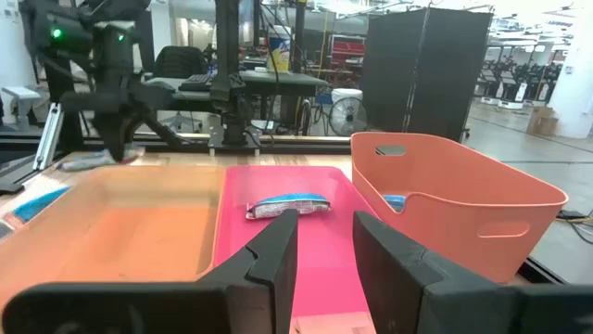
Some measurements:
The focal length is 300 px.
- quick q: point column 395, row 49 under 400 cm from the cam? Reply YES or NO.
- YES
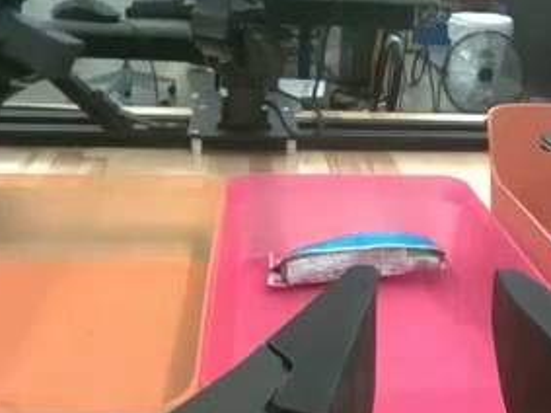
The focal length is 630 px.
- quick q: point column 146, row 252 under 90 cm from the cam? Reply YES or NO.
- YES
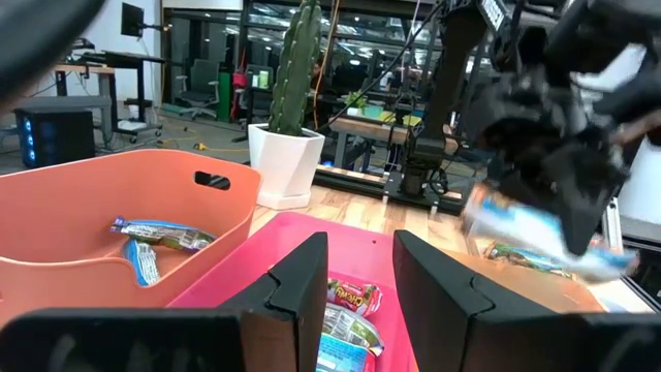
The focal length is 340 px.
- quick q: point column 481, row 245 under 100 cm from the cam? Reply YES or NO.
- YES
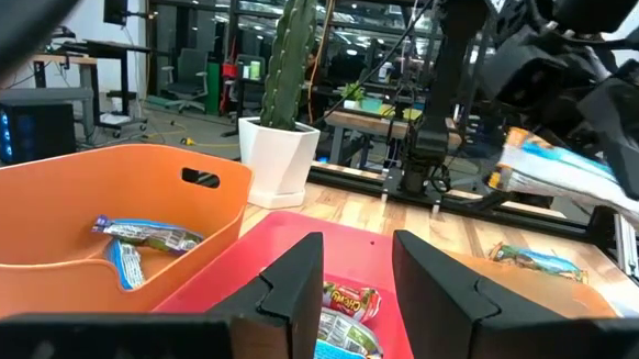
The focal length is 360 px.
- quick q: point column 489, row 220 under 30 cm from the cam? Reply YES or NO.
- NO
